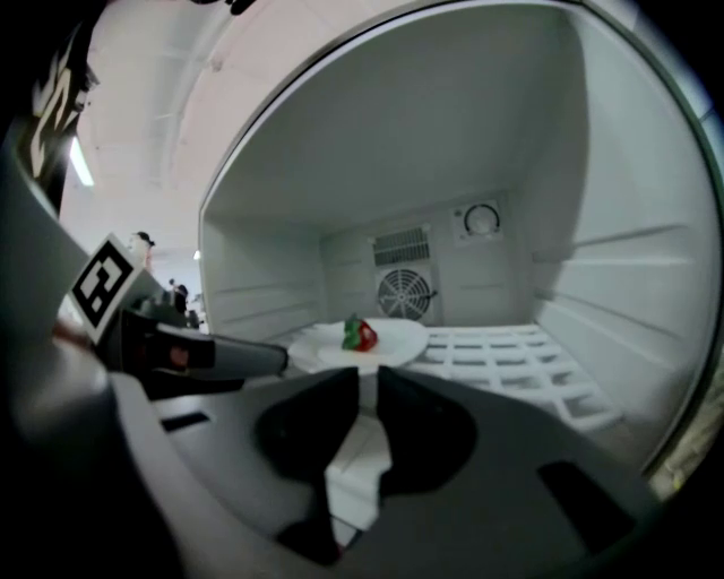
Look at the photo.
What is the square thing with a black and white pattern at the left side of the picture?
It is a printed square marker, like the coded tags used for tracking.
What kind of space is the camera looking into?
The inside of a fridge or freezer
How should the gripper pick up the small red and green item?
Close the fingers gently around its sides and lift it straight up, so that it isn't squashed and the plate isn't tipped.
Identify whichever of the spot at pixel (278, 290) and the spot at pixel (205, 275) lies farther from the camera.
spot at pixel (278, 290)
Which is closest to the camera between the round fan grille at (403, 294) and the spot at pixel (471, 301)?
spot at pixel (471, 301)
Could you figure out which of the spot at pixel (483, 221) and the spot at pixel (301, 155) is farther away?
spot at pixel (483, 221)
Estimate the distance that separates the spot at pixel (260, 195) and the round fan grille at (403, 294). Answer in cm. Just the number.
22.4
